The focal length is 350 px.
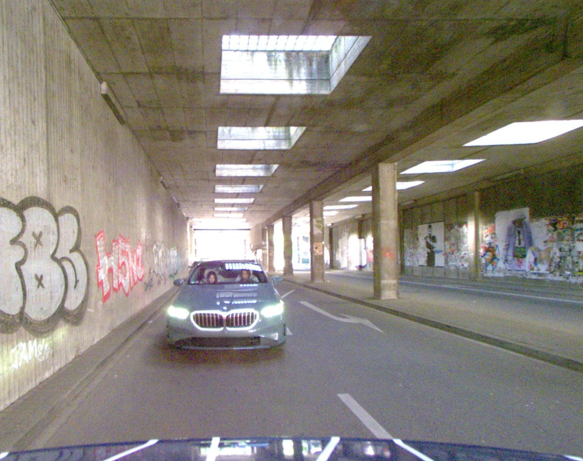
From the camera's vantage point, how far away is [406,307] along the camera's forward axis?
10.5 metres

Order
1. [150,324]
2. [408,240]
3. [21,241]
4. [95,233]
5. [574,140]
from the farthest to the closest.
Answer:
[408,240] > [574,140] > [150,324] > [95,233] > [21,241]

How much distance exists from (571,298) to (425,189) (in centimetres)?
835

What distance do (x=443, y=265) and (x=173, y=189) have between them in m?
16.2

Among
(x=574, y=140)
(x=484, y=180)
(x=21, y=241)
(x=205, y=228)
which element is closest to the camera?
(x=21, y=241)

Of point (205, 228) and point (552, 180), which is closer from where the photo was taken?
point (552, 180)

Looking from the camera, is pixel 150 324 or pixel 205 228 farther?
pixel 205 228

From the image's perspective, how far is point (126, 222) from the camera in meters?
8.15

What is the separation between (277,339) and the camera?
16.5 ft

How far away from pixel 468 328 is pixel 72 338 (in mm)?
7175

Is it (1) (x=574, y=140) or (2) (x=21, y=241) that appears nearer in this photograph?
(2) (x=21, y=241)

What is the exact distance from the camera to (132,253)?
8.63 meters

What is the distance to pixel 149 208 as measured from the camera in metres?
11.3

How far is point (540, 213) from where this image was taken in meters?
17.0

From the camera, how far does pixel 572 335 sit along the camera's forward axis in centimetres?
780

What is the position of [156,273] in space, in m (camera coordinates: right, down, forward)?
(-5.06, 1.58, 12.19)

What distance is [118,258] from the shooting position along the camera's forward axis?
7.24m

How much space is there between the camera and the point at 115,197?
7.17 metres

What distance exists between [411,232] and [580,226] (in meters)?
11.1

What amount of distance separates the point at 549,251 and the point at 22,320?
18.4 meters

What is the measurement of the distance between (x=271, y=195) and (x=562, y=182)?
1158 centimetres

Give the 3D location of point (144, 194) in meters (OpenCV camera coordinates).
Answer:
(-4.69, -1.16, 10.51)

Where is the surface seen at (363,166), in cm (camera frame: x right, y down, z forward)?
(212, -204, 1251)
